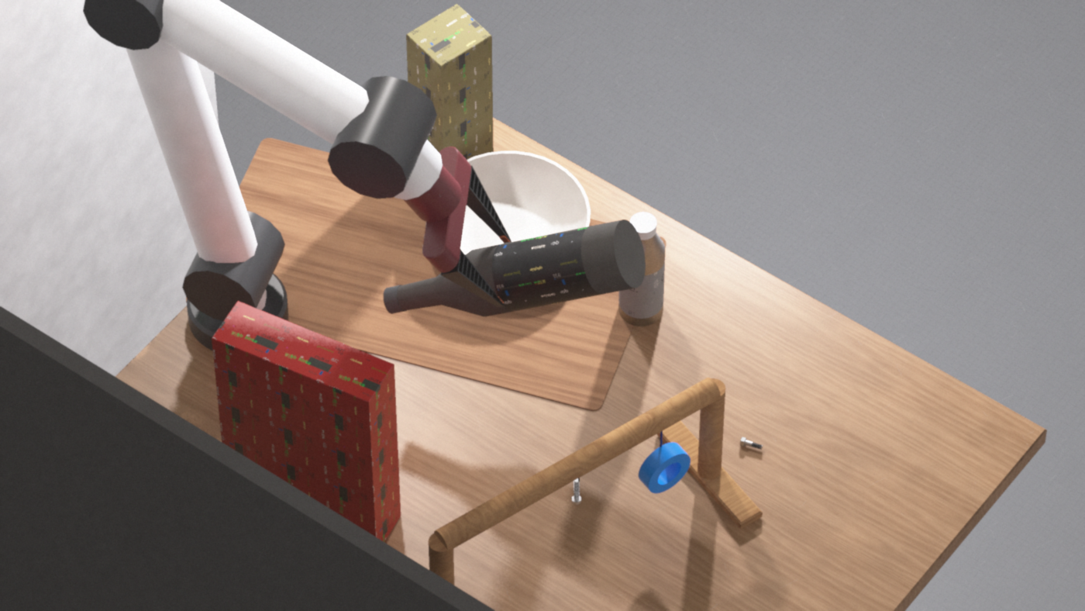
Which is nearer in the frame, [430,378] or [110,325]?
[430,378]

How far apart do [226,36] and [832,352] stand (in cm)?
85.4

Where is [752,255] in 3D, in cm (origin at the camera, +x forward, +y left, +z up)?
(619.7, -29.6, 7.0)

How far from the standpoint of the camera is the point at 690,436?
4.960 meters

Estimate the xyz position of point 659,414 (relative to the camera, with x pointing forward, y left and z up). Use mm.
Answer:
(4774, -127, -118)

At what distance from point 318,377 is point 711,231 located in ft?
5.348

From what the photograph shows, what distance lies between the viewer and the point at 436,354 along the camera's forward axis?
5.046 meters

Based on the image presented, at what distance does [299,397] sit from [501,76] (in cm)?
175.7

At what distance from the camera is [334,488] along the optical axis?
4816 mm

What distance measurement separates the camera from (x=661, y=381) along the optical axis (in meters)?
5.023

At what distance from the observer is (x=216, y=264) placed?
16.238 feet

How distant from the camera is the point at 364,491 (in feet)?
15.721

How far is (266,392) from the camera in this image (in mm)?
4738

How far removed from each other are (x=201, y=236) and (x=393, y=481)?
35.8cm

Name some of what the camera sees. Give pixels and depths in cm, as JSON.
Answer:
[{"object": "bottle", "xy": [537, 271], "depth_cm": 479.6}, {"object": "bolt", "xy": [576, 497], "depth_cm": 479.5}]

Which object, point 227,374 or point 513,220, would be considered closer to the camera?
point 227,374

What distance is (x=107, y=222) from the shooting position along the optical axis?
5.588 m

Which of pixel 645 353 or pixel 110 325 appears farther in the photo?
pixel 110 325
